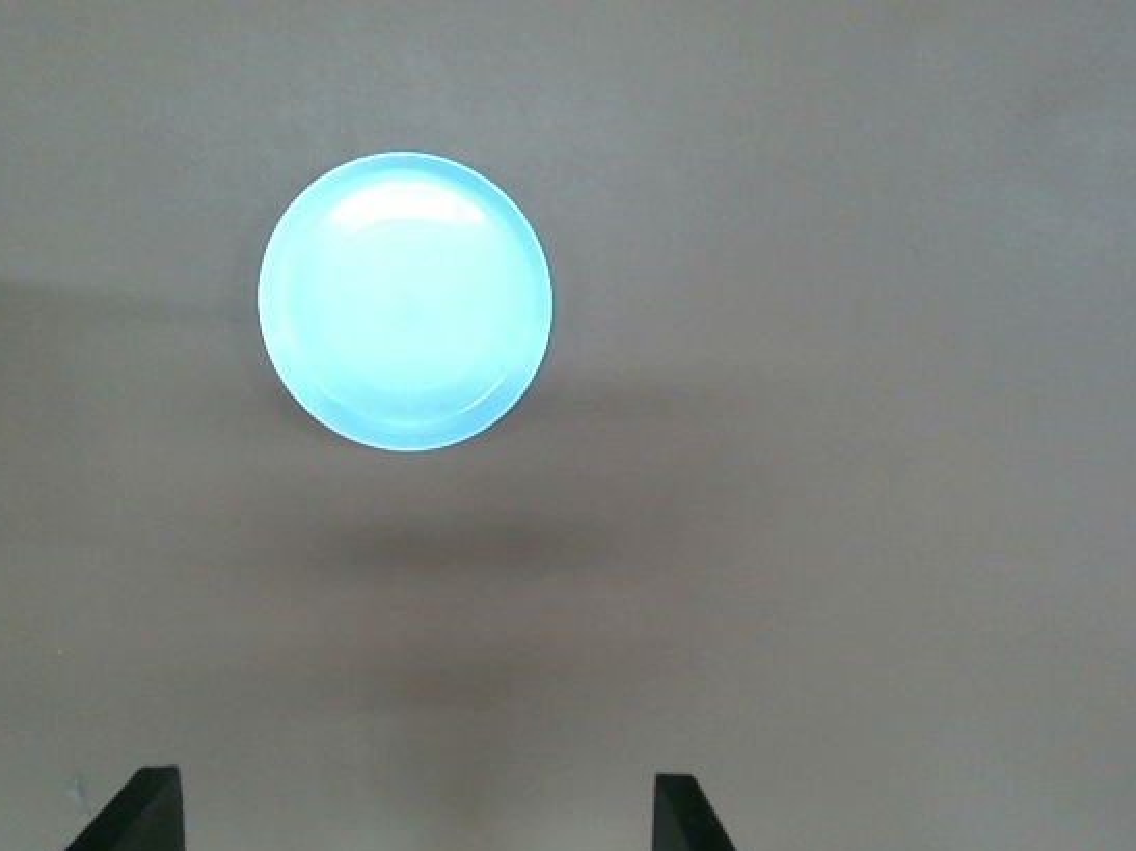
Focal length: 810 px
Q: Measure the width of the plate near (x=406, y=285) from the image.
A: 186 millimeters, roughly.
